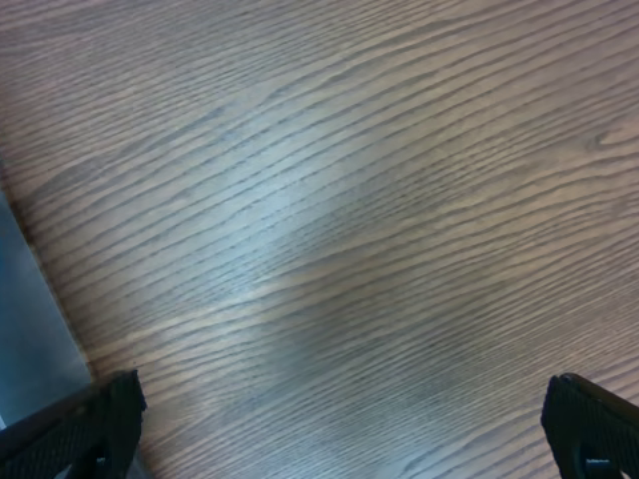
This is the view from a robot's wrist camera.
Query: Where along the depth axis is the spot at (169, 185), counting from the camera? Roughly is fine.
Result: 301 millimeters.
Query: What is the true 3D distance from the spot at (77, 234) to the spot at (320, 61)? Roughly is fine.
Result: 204 millimeters.
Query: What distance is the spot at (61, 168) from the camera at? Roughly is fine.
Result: 299 millimeters.
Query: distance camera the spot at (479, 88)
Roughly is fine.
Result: 304 millimeters.
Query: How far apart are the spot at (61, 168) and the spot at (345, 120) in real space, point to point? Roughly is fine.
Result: 195 millimeters.
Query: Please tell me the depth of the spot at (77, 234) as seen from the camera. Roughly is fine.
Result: 301 millimeters.
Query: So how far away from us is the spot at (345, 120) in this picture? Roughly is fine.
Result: 303 millimeters.
